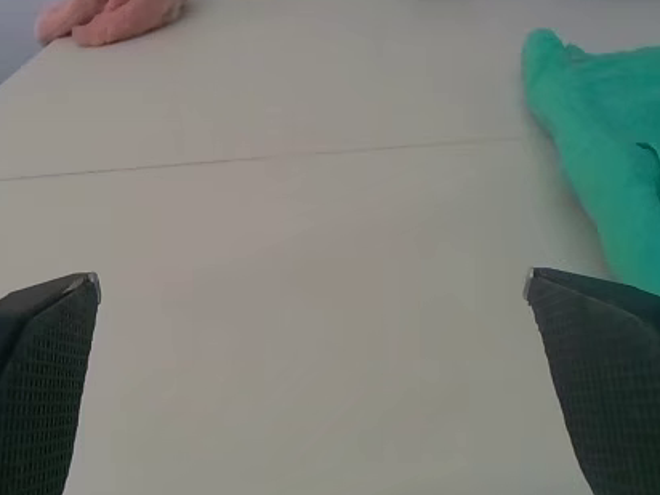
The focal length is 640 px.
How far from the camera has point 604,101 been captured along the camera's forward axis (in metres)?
0.28

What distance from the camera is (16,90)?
502mm

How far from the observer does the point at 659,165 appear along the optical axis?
0.23m

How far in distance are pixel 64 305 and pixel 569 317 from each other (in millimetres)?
71

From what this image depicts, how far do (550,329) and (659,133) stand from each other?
0.18 m

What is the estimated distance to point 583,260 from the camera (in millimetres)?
231

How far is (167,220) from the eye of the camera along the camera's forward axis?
29.4 centimetres

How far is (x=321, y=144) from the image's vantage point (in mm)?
340

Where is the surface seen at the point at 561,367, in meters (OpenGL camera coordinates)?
(0.034, -0.018, -0.098)

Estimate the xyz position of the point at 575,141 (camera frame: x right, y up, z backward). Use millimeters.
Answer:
(96, 42, -259)

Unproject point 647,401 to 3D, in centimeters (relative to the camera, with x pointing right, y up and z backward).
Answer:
(3.6, -1.7, -7.5)

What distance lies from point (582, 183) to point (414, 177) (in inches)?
3.11

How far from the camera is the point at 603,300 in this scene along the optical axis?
0.09 m

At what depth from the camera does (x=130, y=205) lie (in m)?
0.31

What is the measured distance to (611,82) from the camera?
30.0cm

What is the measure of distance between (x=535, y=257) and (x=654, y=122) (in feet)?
0.26

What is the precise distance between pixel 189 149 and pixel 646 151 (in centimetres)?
22.7

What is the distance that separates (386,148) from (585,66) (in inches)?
4.07
